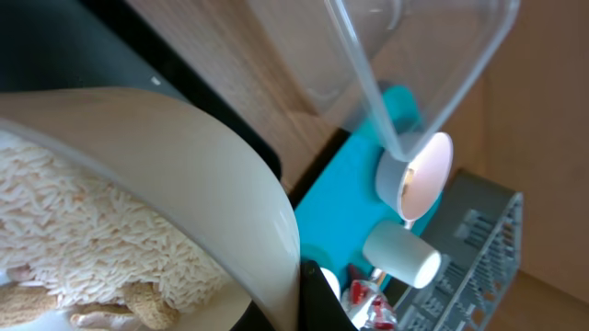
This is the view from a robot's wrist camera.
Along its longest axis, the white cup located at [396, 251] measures 3.9 inches.
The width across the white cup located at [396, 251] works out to 2.5 inches.
